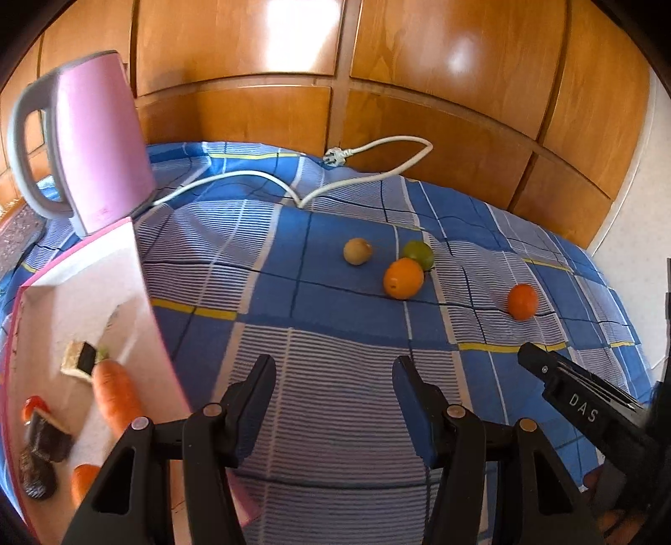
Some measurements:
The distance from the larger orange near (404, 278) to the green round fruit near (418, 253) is 4 centimetres.
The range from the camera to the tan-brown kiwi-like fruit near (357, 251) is 24 centimetres.
